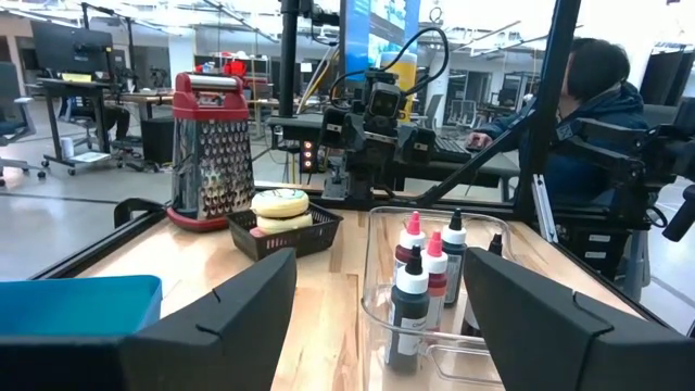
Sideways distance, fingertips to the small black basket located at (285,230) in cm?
Should be 10.5 cm to the left.

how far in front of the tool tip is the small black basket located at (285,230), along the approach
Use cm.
Around 35.9 cm forward.

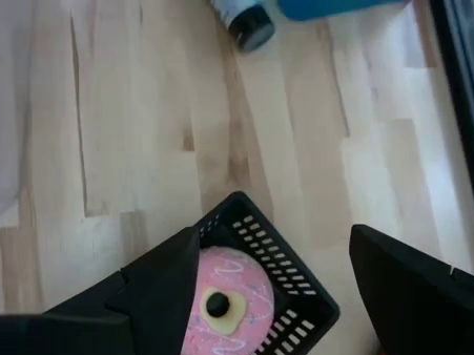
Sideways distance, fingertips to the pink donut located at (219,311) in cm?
Should be 3.4 cm to the left.

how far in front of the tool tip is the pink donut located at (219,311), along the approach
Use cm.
Around 10.3 cm forward.

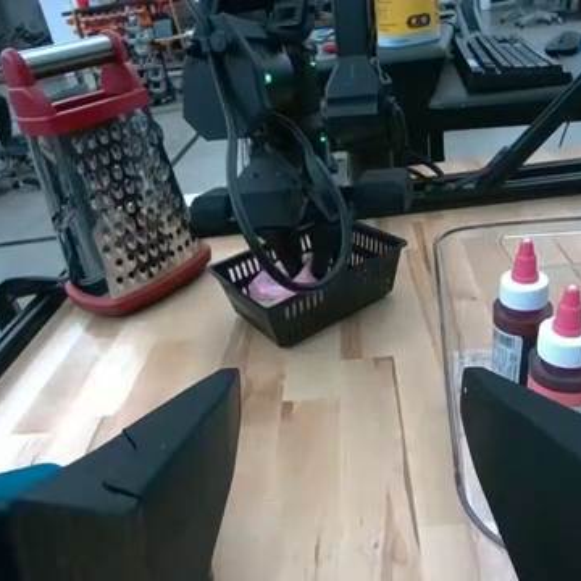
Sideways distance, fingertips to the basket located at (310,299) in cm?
Should be 0.8 cm to the left.

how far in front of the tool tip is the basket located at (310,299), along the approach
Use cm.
Around 31.8 cm forward.

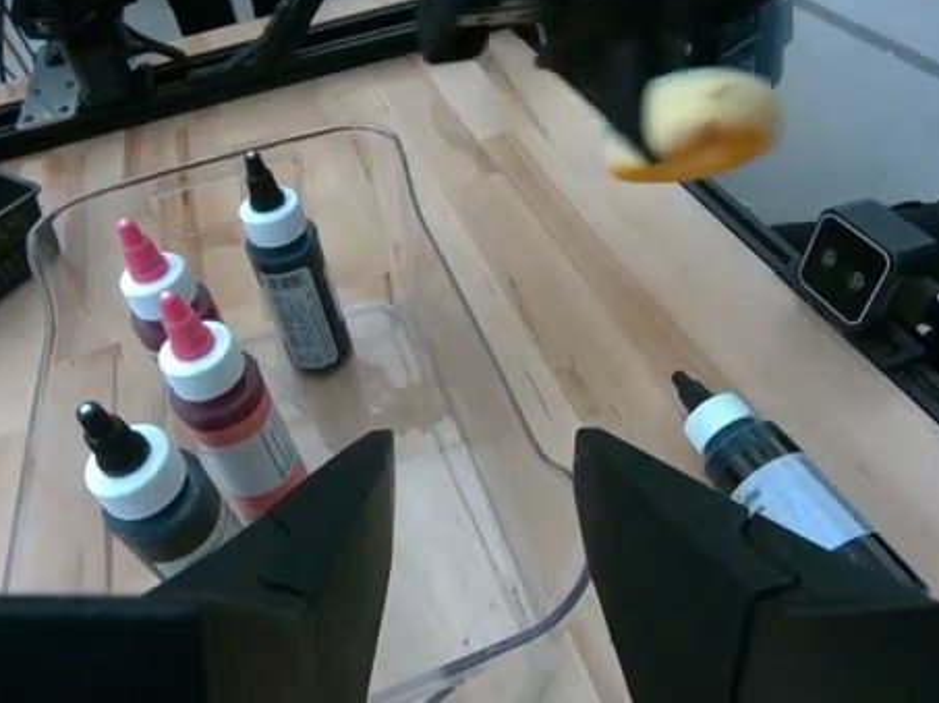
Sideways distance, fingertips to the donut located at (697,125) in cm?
Should be 10.4 cm to the right.

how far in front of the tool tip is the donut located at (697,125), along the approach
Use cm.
Around 20.3 cm forward.

